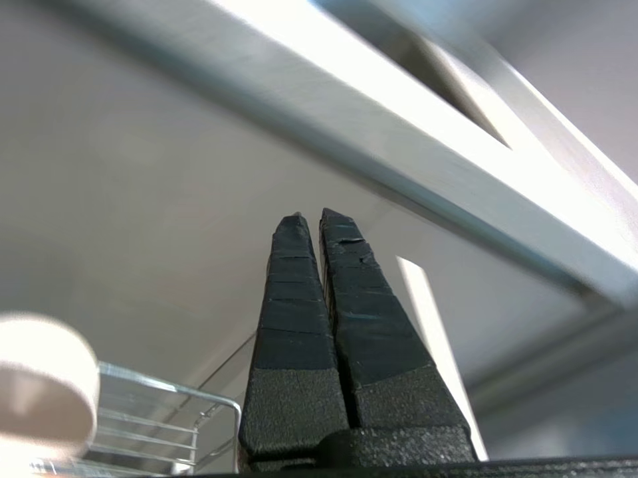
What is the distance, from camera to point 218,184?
0.340 meters

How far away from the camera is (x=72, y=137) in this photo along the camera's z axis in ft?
0.979

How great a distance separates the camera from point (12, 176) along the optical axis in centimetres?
31.8

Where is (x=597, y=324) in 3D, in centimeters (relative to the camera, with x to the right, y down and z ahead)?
(32.1, 9.9, 52.2)

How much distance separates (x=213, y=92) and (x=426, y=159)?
154 mm

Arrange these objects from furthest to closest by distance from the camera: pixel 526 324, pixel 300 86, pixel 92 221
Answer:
1. pixel 526 324
2. pixel 92 221
3. pixel 300 86

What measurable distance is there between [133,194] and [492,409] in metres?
0.560

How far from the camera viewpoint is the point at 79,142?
30.2 cm

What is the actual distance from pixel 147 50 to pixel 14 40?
8.0cm

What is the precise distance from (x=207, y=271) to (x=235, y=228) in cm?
6.6

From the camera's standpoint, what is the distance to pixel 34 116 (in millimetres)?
285

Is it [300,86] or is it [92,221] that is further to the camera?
[92,221]

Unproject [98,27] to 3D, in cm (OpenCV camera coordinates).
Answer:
(-13.4, -12.8, 25.0)

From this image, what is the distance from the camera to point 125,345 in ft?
1.622

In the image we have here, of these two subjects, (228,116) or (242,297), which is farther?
(242,297)

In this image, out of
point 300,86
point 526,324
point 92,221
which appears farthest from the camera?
point 526,324

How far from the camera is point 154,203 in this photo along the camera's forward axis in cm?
34.9

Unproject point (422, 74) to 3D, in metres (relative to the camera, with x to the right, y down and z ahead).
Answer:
(0.150, -0.244, 0.652)

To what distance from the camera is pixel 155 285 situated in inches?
16.59

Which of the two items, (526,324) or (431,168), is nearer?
(431,168)

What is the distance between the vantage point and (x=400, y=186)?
35.7cm

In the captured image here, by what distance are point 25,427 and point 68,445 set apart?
0.036 metres

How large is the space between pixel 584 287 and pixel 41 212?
53.2 centimetres
